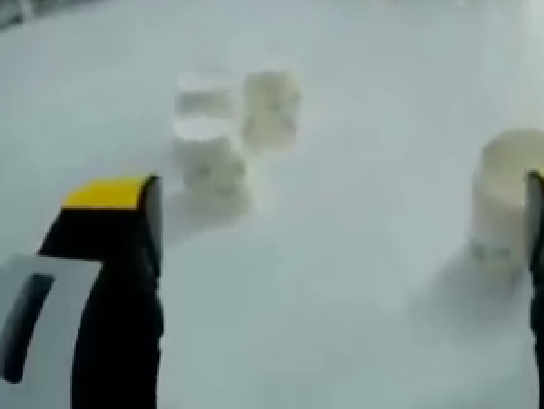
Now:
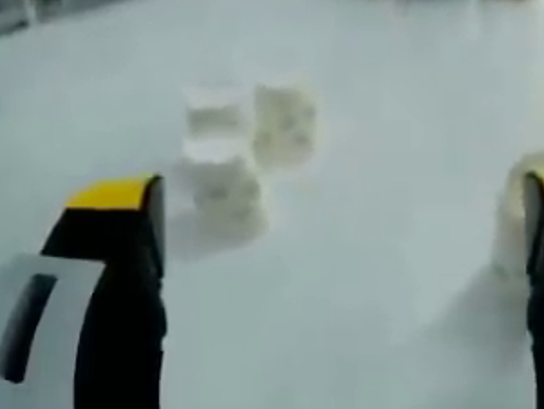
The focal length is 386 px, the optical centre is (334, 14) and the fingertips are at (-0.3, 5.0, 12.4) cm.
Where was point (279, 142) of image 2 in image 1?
[265, 123]
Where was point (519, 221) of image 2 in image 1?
[513, 213]
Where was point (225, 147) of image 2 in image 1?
[211, 127]
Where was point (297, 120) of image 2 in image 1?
[283, 104]
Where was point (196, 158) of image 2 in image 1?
[183, 137]
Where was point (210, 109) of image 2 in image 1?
[199, 93]
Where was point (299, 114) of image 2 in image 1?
[285, 99]
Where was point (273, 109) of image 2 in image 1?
[261, 94]
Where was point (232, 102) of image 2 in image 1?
[221, 87]
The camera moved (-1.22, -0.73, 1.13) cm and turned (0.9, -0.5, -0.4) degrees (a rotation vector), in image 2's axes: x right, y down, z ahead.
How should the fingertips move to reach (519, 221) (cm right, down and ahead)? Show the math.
Match in image 1: (513, 213)
Lens distortion: too large to triangulate
Estimated depth ≈ 17.8 cm
Right of the camera ≈ 10.5 cm
Down from the camera ≈ 11.7 cm
From the fingertips = (right, down, depth) − fingertips = (10.5, 11.7, 17.8) − (-0.3, 5.0, 12.4) = (10.8, 6.7, 5.4) cm
Between the fingers? no
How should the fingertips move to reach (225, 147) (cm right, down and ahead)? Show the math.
Match in image 1: (211, 127)
Lens distortion: too large to triangulate
Estimated depth ≈ 28.3 cm
Right of the camera ≈ -8.6 cm
Down from the camera ≈ 10.5 cm
From the fingertips = (right, down, depth) − fingertips = (-8.6, 10.5, 28.3) − (-0.3, 5.0, 12.4) = (-8.3, 5.5, 15.9) cm
Between the fingers? no
